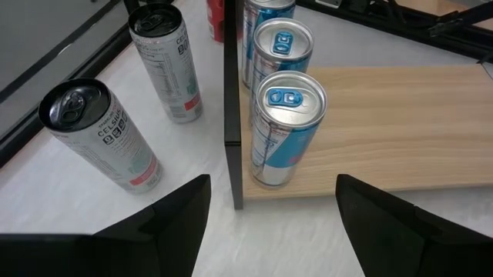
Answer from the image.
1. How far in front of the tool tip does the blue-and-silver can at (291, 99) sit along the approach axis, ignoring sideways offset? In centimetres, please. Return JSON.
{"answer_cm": 8.4}
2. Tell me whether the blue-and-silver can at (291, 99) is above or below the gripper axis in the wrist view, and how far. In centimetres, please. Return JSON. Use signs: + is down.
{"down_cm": -2.2}
